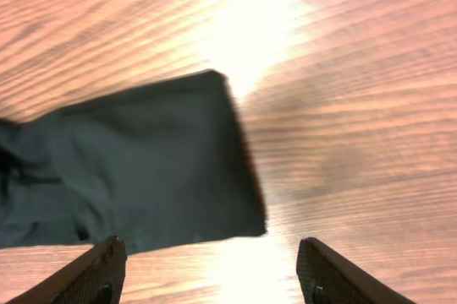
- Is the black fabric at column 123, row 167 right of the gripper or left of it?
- left
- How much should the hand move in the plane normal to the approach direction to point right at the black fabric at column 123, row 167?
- 8.3 centimetres left and 5.1 centimetres down
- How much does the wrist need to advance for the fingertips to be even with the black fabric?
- approx. 15.8 centimetres
